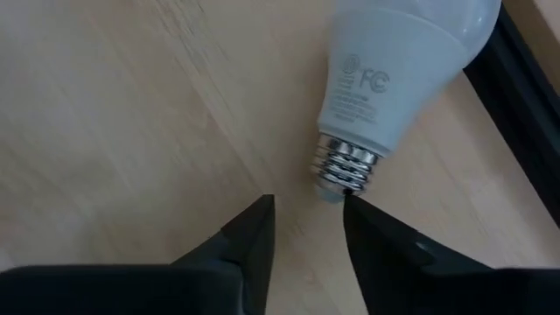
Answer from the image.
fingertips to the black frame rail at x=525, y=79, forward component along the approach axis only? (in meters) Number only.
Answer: 0.055
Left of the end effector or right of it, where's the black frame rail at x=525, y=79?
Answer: right
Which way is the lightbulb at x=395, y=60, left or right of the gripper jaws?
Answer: right
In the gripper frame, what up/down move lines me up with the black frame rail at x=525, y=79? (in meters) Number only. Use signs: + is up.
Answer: 0.043
